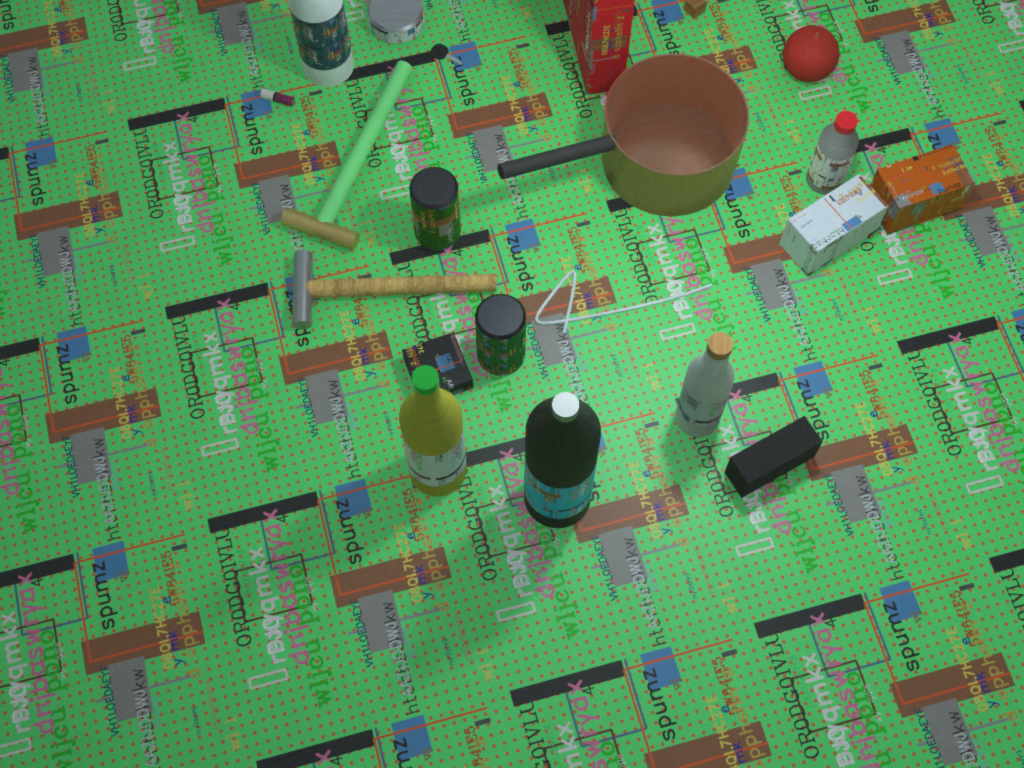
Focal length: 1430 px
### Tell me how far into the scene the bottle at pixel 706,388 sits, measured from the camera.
1.77m

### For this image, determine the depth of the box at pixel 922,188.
1.97m

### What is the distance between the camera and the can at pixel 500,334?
1.83m

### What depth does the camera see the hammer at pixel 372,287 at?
1.96m

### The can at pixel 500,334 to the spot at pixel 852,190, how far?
0.54m

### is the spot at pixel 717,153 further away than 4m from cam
No

